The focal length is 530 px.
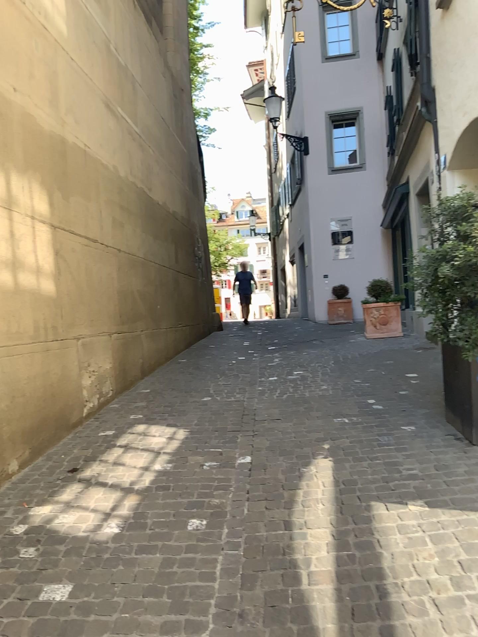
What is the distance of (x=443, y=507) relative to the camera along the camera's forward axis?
2.57 m

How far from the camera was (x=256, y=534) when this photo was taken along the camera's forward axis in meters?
2.50

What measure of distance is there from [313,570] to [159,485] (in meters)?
1.21

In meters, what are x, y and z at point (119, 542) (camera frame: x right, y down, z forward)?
(-0.56, 1.05, 2.48)

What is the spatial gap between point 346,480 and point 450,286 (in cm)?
140

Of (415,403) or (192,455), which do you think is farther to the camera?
(415,403)

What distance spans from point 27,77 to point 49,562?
3345 mm

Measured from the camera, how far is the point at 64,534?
2.57 m

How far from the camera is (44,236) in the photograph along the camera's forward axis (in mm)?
4016

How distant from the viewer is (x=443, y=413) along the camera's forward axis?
161 inches

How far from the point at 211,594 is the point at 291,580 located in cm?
32

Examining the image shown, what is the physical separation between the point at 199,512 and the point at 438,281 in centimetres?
208

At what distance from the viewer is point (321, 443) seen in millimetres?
3637

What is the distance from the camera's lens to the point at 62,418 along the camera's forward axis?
4121 mm

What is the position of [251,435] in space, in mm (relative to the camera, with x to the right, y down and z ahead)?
(84, 875, 3922)

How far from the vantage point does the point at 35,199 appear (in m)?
3.91

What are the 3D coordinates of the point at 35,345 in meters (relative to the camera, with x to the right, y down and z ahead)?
(-1.44, 0.21, 3.74)

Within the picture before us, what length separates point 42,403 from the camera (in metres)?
3.79

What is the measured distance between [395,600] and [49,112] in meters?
4.15
